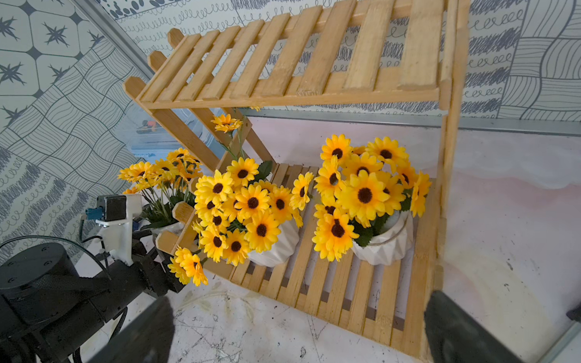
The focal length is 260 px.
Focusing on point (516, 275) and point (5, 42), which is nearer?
point (516, 275)

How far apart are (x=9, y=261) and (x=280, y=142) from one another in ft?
1.382

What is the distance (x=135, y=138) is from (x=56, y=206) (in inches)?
8.78

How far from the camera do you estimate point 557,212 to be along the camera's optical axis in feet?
1.025

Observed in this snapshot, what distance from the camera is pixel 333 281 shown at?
0.370 meters

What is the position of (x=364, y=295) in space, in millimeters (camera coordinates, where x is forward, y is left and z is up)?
(334, -93, -132)

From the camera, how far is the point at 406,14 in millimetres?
179

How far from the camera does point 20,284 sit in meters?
0.269

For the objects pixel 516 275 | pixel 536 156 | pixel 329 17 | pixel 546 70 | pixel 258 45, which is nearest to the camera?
pixel 329 17

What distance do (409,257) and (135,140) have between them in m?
0.642

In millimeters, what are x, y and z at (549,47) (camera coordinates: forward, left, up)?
(300, -319, 153)

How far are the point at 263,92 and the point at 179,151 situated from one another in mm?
286

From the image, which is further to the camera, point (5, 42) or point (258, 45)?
point (5, 42)

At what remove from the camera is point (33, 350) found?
0.300 meters

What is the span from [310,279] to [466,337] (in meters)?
0.323

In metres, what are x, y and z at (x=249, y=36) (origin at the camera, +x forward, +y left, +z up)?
(0.238, 0.039, 0.129)

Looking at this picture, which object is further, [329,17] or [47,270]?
[47,270]

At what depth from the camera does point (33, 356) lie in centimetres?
30.0

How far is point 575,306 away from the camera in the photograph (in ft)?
0.891

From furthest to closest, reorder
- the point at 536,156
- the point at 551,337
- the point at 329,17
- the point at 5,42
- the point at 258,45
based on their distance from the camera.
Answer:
the point at 5,42 → the point at 536,156 → the point at 551,337 → the point at 258,45 → the point at 329,17

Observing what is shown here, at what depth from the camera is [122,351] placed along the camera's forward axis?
75 millimetres

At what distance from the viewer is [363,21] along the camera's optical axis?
179 mm

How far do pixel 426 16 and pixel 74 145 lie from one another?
759 millimetres
